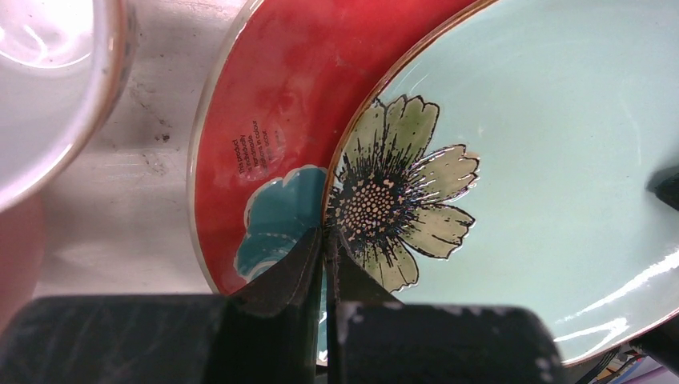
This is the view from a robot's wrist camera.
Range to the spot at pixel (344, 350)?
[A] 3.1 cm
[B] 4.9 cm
[A]

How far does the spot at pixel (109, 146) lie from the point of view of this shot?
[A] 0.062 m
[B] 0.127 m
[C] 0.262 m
[B]

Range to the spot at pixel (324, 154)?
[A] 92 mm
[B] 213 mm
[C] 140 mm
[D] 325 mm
[C]

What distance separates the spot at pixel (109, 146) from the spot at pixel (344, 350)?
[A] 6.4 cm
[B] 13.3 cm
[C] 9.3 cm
[B]

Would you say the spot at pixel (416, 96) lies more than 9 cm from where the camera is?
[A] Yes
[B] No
[A]

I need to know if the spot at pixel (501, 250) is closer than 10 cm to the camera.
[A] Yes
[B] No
[B]

